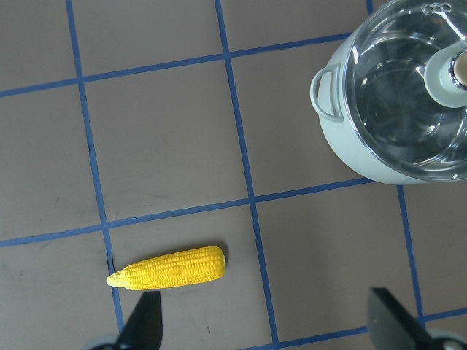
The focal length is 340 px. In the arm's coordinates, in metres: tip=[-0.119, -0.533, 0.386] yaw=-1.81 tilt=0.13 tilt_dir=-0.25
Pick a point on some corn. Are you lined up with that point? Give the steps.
Corn: pixel (200, 265)
Spot straight below the gripper: (243, 216)
Error right in the picture ≈ -0.065 m
Error up in the picture ≈ -0.066 m
Picture right, in the arm's axes = (cos(yaw), sin(yaw)) = (cos(-1.81), sin(-1.81)) = (-0.237, -0.972)
Picture up, in the arm's axes = (-sin(yaw), cos(yaw)) = (0.972, -0.237)
Move = error right × picture right + error up × picture up = -0.065 × (-0.237, -0.972) + (-0.066) × (0.972, -0.237) = (-0.049, 0.079) m
Target = tip + move = (-0.119, -0.533) + (-0.049, 0.079) = (-0.168, -0.454) m
Distance to move = √((-0.049)² + 0.079²) = 0.093 m
Lined up (within 0.02 m)? 0.093 ≥ 0.02, so no
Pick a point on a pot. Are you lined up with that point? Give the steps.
Pot: pixel (390, 98)
Spot straight below the gripper: (243, 216)
Error right in the picture ≈ 0.213 m
Error up in the picture ≈ 0.177 m
Picture right, in the arm's axes = (cos(yaw), sin(yaw)) = (cos(-1.81), sin(-1.81)) = (-0.237, -0.972)
Picture up, in the arm's axes = (-sin(yaw), cos(yaw)) = (0.972, -0.237)
Move = error right × picture right + error up × picture up = 0.213 × (-0.237, -0.972) + 0.177 × (0.972, -0.237) = (0.122, -0.249) m
Target = tip + move = (-0.119, -0.533) + (0.122, -0.249) = (0.003, -0.782) m
Distance to move = √(0.122² + (-0.249)²) = 0.277 m
Lined up (within 0.02 m)? 0.277 ≥ 0.02, so no
